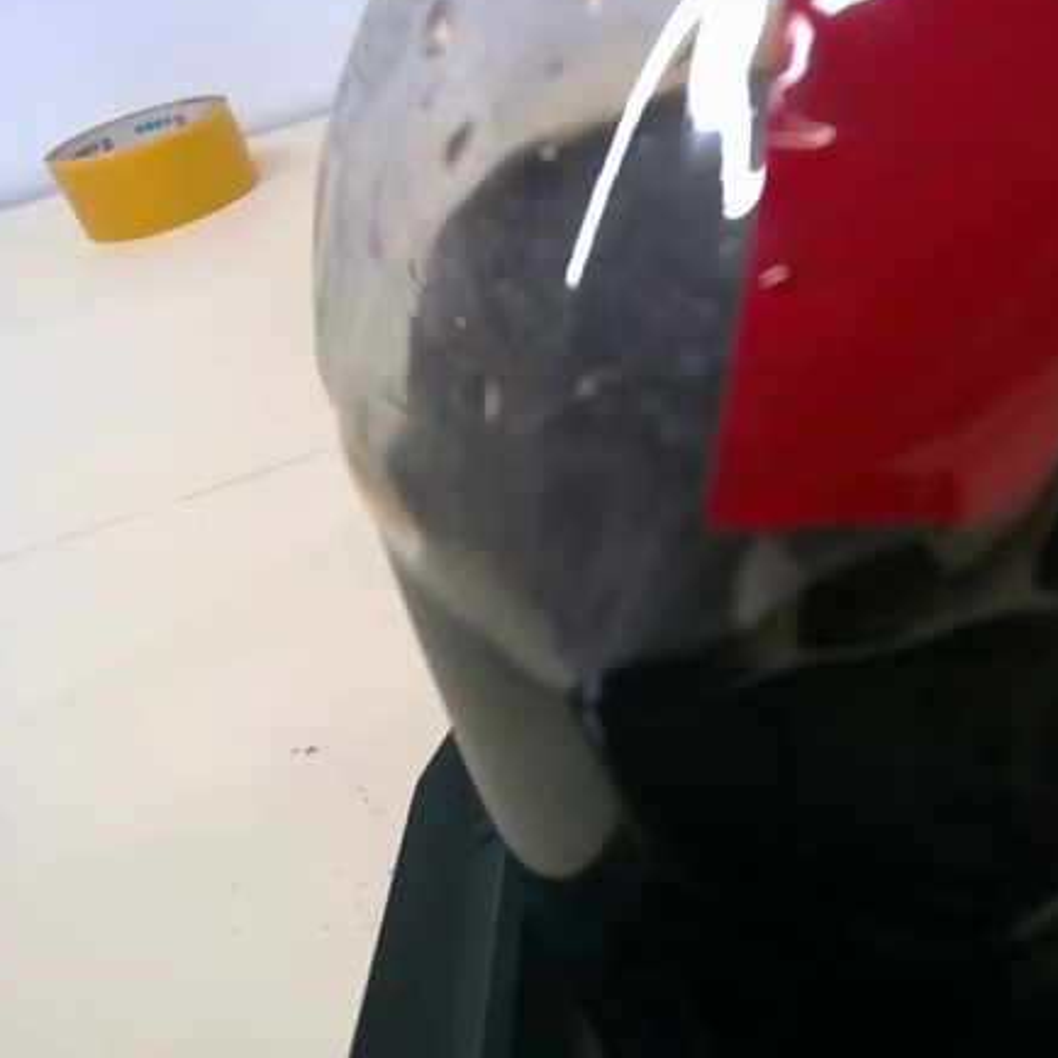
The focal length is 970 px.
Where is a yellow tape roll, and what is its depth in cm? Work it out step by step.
Position in the image: (162, 166)
Opposite edges: (70, 203), (242, 134)
Apparent span = √((242 - 70)² + (203 - 134)²) = 185 px
Real span ≈ 8.2 cm
Distance from the camera = focal length · real span / apparent span = 970 · 8.2 / 185 = 43.0 cm
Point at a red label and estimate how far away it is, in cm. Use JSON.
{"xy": [973, 132], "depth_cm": 9.0}
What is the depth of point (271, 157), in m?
0.492
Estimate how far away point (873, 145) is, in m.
0.089
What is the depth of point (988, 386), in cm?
8.9
